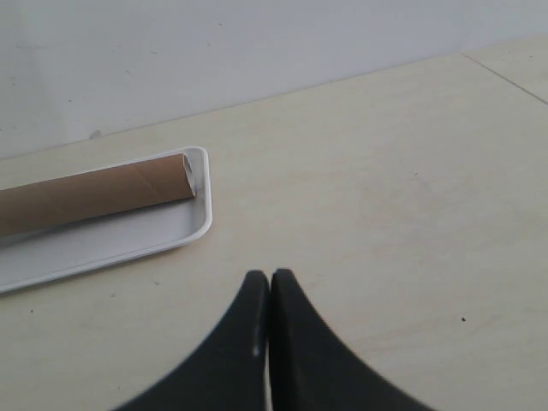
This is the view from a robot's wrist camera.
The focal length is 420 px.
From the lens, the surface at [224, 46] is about 639 mm away.
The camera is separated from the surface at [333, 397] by 62 mm.
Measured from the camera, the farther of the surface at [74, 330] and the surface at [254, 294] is the surface at [74, 330].
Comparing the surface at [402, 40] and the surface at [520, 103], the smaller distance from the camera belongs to the surface at [520, 103].
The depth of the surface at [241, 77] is 674 mm.
